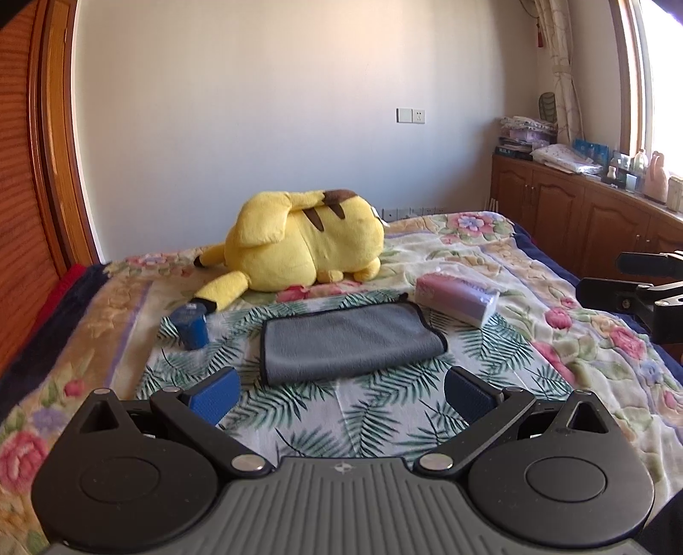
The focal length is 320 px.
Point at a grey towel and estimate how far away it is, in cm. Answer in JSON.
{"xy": [361, 340], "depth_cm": 52.0}
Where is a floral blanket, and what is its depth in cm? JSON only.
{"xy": [591, 347], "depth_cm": 49.4}
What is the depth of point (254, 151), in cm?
148.0
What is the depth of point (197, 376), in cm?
45.4
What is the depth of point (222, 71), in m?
1.22
